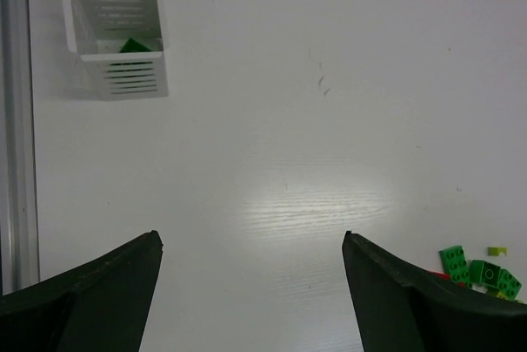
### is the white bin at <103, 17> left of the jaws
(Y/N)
Y

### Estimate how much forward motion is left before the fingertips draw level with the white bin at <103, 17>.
0.301 meters

